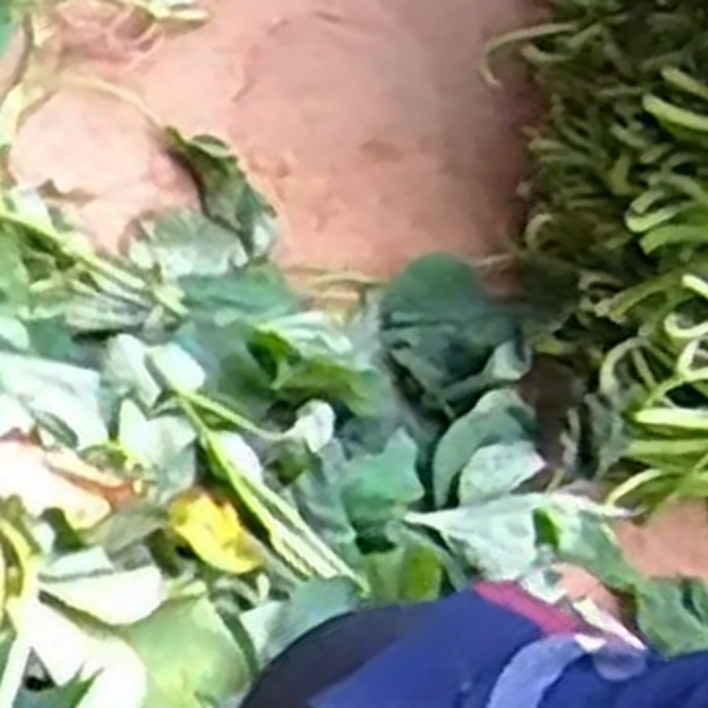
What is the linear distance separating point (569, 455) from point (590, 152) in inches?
7.41

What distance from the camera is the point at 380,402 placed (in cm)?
96.2

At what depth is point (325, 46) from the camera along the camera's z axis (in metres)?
1.103

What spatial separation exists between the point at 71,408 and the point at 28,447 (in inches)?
3.79

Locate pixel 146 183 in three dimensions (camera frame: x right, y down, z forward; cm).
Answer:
(-13.7, -11.2, 103.5)

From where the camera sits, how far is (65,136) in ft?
3.445

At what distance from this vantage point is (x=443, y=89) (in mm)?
1101

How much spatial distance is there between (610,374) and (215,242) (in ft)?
0.894

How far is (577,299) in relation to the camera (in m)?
0.943

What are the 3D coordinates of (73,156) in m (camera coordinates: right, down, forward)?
(-0.186, -0.131, 1.044)

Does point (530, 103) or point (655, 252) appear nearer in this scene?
point (655, 252)

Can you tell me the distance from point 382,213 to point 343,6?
0.171 metres

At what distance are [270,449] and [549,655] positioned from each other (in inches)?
18.45

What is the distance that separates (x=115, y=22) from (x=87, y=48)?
0.026 m

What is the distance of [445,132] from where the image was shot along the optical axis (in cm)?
106.5

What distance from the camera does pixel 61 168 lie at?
1.041 metres

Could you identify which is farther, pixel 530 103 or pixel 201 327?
pixel 530 103

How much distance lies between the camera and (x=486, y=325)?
3.174ft

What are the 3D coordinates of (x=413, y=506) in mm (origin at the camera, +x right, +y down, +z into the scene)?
(34, 87, 883)

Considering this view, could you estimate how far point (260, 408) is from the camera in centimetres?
91.7
